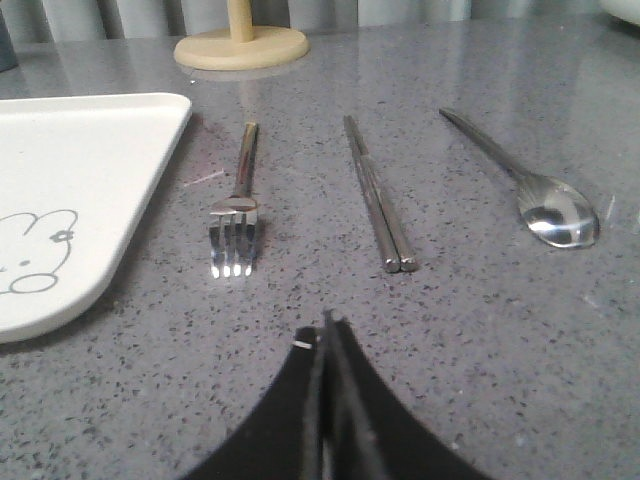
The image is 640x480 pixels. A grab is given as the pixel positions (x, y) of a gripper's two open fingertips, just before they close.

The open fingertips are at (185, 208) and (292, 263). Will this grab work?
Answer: Yes

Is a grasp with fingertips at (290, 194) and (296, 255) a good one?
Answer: No

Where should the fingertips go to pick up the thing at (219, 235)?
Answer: [[191, 232], [282, 226]]

